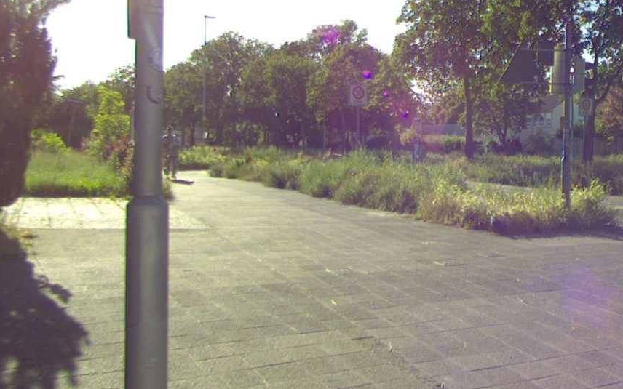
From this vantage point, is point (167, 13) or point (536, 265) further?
point (536, 265)

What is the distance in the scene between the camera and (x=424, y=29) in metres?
34.4

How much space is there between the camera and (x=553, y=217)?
1185 centimetres

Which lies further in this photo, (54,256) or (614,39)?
(614,39)

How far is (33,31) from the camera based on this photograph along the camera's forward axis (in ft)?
32.7

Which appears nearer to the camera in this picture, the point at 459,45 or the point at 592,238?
the point at 592,238

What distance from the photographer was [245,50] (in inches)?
3128

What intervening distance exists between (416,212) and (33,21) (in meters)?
6.94

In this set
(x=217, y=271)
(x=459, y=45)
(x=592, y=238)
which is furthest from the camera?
(x=459, y=45)

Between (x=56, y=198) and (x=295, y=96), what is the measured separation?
4508 cm

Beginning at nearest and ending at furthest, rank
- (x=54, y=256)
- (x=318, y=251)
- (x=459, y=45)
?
(x=54, y=256), (x=318, y=251), (x=459, y=45)

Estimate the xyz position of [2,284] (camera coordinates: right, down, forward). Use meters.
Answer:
(-2.70, 0.76, 7.14)

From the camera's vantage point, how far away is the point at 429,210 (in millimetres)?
13299

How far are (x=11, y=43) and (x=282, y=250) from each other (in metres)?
4.19

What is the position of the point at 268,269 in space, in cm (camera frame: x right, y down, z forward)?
(-43, 77, 801)

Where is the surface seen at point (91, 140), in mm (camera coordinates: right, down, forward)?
(-6293, -1562, 22691)

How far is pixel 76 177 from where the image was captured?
18.9 m

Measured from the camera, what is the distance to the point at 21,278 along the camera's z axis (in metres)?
7.45

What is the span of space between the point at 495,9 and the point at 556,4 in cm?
696

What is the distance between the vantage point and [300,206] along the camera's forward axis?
14341mm

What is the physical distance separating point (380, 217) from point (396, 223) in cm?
74

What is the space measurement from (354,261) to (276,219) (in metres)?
3.81

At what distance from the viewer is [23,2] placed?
9.13 metres
